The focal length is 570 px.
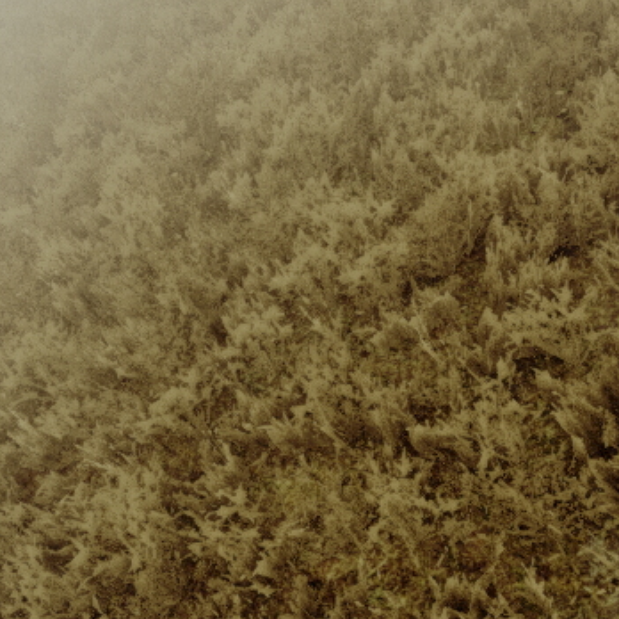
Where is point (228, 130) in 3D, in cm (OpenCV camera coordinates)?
(-82, -169, 601)

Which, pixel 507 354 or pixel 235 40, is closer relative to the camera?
pixel 507 354

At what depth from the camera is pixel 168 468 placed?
387 cm

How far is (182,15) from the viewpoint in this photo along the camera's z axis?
309 inches

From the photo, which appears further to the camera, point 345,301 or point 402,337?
point 345,301

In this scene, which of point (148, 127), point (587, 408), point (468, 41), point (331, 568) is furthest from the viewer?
point (148, 127)

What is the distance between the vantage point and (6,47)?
35.1 feet

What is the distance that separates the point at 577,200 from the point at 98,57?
6209 mm

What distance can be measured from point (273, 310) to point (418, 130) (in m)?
2.01

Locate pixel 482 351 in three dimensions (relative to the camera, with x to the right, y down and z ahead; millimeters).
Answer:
(1048, 287, 3543)

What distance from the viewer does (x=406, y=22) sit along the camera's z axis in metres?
5.76

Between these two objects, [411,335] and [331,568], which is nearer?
[331,568]

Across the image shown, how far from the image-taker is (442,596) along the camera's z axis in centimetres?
255

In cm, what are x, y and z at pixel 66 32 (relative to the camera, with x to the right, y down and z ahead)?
(-355, -389, 893)

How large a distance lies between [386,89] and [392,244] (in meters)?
2.25

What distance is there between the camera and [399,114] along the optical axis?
513 cm

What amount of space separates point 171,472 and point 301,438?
105 cm

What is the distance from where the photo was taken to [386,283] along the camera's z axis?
3.92 meters

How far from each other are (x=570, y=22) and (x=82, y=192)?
15.8 ft

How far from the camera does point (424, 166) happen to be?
445 centimetres

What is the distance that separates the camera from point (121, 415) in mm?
3891

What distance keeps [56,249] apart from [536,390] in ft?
14.2

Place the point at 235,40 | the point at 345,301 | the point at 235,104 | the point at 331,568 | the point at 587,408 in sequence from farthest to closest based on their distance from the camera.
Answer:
the point at 235,40, the point at 235,104, the point at 345,301, the point at 331,568, the point at 587,408
